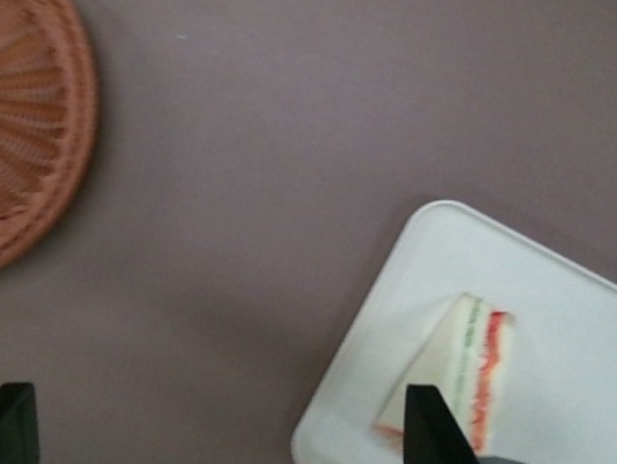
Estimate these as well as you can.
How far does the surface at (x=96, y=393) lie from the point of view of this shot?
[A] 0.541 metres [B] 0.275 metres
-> [A] 0.541 metres
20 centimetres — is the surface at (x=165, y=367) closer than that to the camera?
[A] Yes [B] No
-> [B] No
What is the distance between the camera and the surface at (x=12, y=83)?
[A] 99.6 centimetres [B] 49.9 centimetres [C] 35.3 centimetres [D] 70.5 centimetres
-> [B] 49.9 centimetres
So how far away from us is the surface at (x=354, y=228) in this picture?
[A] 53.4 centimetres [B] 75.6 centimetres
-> [A] 53.4 centimetres
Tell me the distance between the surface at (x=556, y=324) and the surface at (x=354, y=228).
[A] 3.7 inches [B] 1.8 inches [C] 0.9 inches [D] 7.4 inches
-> [D] 7.4 inches
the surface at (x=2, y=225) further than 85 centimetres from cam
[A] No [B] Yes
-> [A] No
